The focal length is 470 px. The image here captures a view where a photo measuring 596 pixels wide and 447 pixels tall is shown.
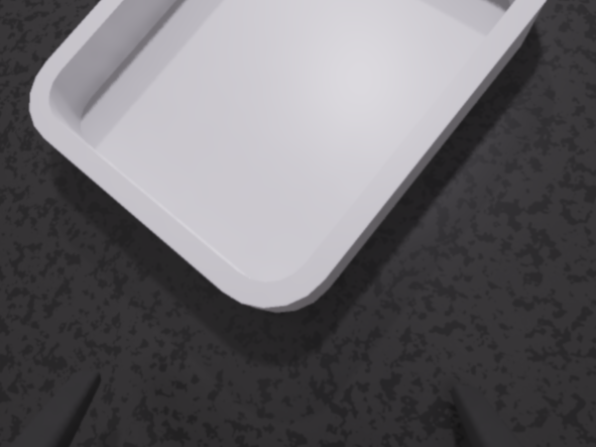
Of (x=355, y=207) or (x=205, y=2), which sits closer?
(x=355, y=207)

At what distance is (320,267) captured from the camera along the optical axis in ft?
0.469

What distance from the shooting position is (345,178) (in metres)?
0.171

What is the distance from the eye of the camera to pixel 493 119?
0.566ft

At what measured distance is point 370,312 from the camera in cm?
16.1

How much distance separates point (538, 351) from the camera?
15.2 centimetres

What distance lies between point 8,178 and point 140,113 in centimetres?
6.3

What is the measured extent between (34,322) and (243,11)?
147mm

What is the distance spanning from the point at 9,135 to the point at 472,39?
190 millimetres

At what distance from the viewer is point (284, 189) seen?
0.172 meters

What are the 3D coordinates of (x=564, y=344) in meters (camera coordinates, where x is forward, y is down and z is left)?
(0.152, 0.038, -0.083)

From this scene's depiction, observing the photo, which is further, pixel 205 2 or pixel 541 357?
pixel 205 2

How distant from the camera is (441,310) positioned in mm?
159

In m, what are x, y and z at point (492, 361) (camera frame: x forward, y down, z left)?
(0.153, 0.044, -0.062)

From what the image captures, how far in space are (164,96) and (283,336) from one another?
0.105 m

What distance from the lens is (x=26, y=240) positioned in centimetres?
18.3
